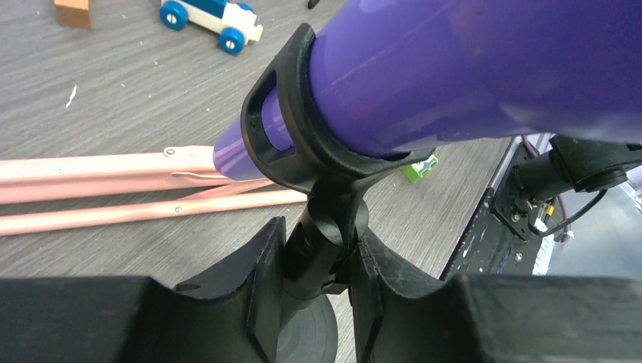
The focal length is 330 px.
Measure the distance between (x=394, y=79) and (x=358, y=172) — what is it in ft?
0.10

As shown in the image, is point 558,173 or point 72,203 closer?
point 72,203

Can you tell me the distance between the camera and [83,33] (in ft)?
1.01

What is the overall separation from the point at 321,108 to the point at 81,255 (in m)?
0.24

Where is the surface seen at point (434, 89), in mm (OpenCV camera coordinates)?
(21, -18, 61)

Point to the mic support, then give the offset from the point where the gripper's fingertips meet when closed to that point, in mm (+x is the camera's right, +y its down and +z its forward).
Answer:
[303, 122], offset (-2, -33, -68)

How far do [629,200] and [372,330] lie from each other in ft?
2.78

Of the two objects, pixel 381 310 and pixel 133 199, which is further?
pixel 133 199

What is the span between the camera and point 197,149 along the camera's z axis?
10.87 inches

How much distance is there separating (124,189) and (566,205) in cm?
63.4

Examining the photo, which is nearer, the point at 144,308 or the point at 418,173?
the point at 144,308

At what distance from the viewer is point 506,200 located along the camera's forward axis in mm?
466

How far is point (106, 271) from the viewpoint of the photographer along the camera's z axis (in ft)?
0.78

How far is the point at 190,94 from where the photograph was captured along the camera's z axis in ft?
1.08

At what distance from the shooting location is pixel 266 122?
102 millimetres

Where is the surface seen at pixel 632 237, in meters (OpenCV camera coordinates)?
(0.573, 0.100, 0.595)

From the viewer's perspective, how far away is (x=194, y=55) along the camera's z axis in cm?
35.4

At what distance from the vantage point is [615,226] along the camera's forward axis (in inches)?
23.07
